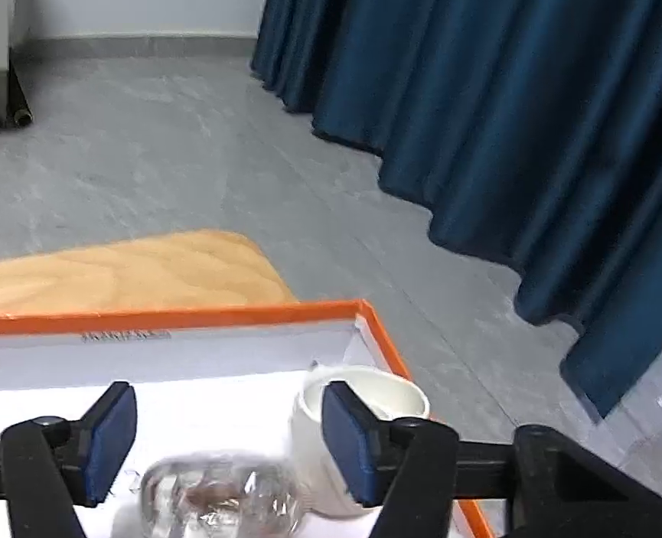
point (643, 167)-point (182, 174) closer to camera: Point (643, 167)
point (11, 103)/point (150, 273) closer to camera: Point (150, 273)
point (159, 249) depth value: 315 millimeters
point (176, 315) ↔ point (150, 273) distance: 83 millimeters
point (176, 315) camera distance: 225 millimeters
